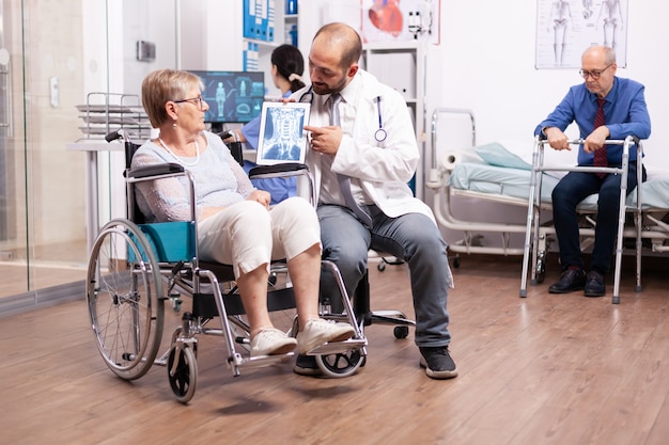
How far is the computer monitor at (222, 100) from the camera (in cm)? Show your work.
Edges: (191, 72), (263, 72)
Real size ~ 34.0 cm
Apparent size = 263 - 191 = 72 px
Focal length ~ 920 px
Depth = focal length * real size / apparent size = 920 * 34.0 / 72 = 434.4 cm
